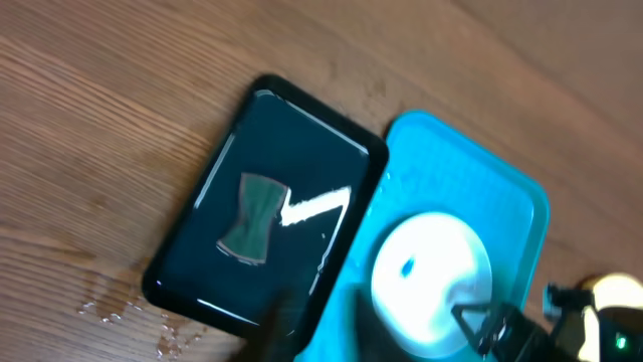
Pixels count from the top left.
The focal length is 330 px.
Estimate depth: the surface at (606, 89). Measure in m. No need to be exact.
Around 0.60m.
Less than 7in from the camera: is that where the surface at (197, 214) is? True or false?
False.
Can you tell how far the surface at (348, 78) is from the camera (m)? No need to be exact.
Roughly 0.44m.
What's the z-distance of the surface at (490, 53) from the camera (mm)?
Roughly 523mm from the viewpoint.
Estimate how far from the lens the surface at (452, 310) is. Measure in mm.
I'd estimate 447mm.
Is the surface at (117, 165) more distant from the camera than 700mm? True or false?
False.
